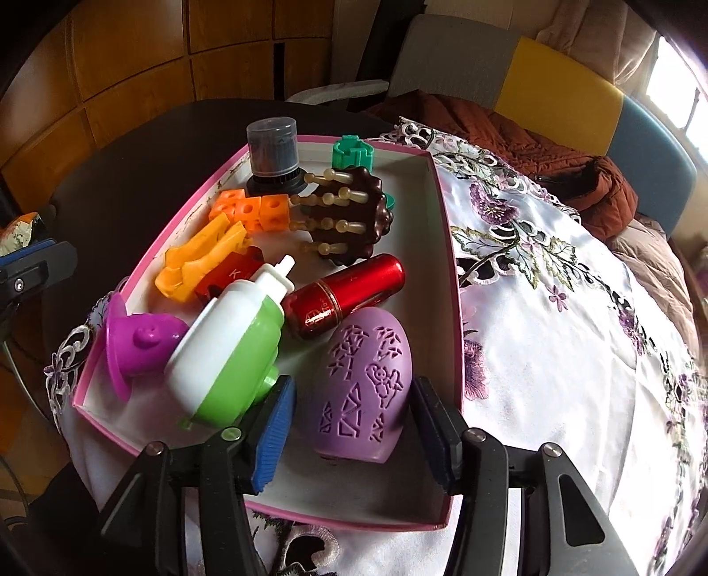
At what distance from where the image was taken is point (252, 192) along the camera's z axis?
209 millimetres

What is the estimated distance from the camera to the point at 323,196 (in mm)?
140

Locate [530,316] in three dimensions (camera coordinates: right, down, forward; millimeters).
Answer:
(132, 5, 171)

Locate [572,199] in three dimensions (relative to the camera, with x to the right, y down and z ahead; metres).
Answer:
(0.455, -0.229, 0.388)

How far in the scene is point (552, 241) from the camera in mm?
231

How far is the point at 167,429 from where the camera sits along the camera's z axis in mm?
108

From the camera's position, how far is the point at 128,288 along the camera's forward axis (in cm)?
12.1

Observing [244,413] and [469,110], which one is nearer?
[244,413]

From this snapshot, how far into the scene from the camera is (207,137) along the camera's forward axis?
1.047ft

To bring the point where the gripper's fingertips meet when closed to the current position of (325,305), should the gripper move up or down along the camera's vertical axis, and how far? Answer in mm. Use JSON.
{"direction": "up", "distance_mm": 38}

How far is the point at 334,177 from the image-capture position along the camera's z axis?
138 mm

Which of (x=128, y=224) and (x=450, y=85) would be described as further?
(x=450, y=85)

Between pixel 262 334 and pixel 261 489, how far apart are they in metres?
0.058

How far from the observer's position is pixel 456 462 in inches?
2.71

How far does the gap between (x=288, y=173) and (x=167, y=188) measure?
0.530 feet

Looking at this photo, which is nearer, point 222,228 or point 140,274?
point 140,274

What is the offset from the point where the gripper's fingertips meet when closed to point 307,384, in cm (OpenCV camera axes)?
(-2.3, 0.1, 0.2)

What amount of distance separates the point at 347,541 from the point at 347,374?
0.082m

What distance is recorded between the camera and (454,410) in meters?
0.095

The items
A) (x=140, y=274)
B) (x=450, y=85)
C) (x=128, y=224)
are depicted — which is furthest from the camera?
(x=450, y=85)

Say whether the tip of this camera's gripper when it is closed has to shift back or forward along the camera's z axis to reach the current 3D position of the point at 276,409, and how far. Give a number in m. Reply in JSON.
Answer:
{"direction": "back", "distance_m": 0.038}

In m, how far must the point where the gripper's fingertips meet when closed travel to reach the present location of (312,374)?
0.022

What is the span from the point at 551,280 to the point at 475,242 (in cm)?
8.1

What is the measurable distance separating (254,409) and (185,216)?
0.504 feet

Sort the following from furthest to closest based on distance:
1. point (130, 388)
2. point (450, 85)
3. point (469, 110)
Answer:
point (450, 85) > point (469, 110) > point (130, 388)

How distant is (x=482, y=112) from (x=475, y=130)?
134 mm

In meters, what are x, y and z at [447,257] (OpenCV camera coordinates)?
(0.057, -0.032, 0.155)
